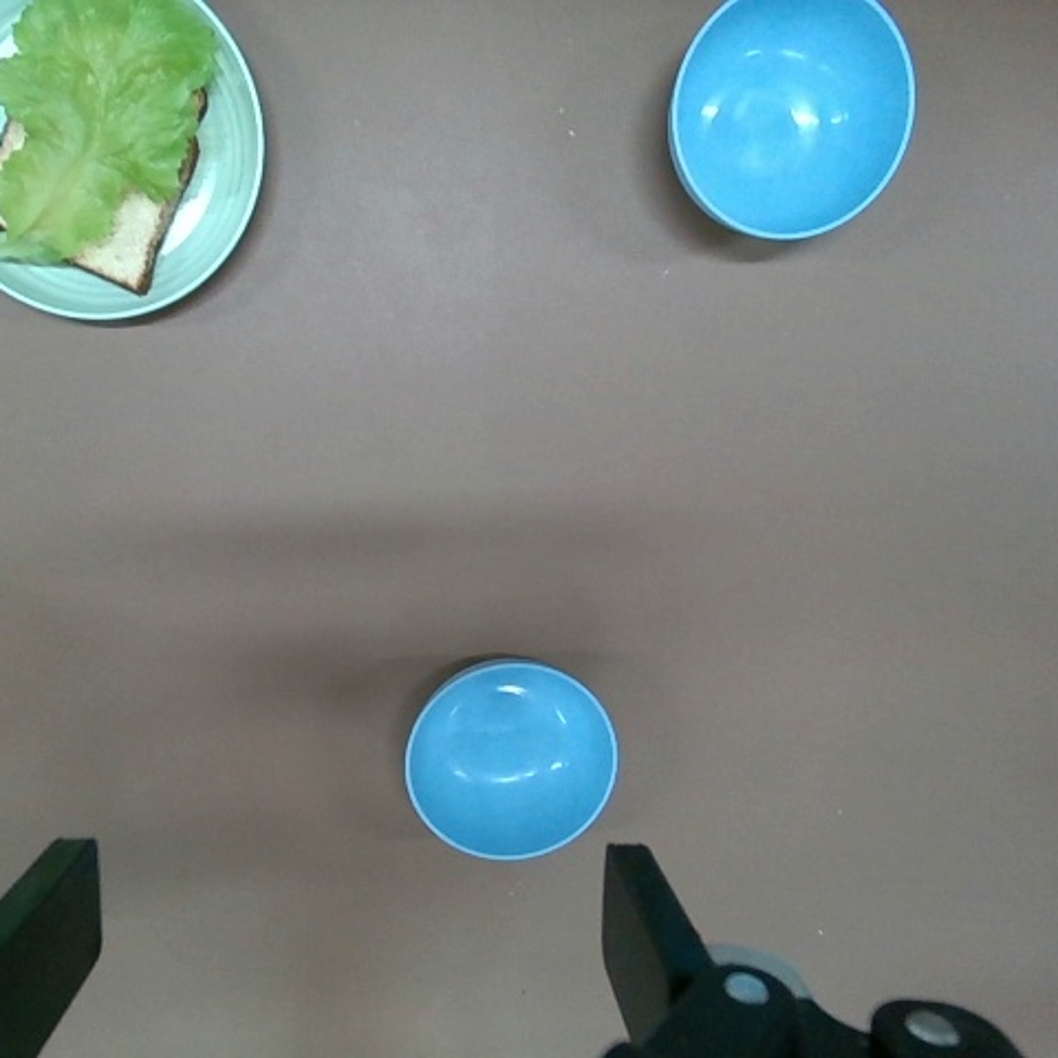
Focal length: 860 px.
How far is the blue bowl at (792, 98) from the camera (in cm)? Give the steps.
True size ≈ 13.0 cm
Opposite edges: (671, 120), (913, 120)
Size in the image = 913 - 671 = 242 px
Distance = focal length · true size / size in the image = 860 · 13.0 / 242 = 46.2 cm
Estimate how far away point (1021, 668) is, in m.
0.586
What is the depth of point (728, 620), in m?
0.573
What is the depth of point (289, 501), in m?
0.548
